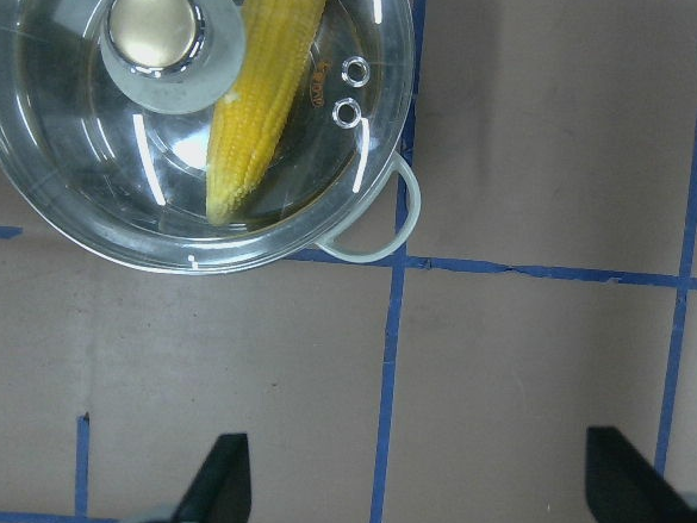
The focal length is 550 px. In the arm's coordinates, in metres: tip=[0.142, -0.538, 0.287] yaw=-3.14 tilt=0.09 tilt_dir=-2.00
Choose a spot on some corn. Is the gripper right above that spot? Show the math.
Corn: at (265, 80)
Going straight down, the gripper lands at: (377, 308)
Offset right in the image ≈ -0.069 m
Offset up in the image ≈ 0.157 m
Image right, in the arm's axes = (cos(yaw), sin(yaw)) = (cos(-3.14), sin(-3.14)) = (-1.000, -0.002)
Image up, in the arm's axes = (-sin(yaw), cos(yaw)) = (0.002, -1.000)
Move = offset right × image right + offset up × image up = -0.069 × (-1.000, -0.002) + 0.157 × (0.002, -1.000) = (0.069, -0.157) m
Goal = tip + move = (0.142, -0.538) + (0.069, -0.157) = (0.211, -0.695) m
Distance to move = √(0.069² + (-0.157)²) = 0.171 m
Lined up (within 0.02 m)? 0.171 ≥ 0.02, so no
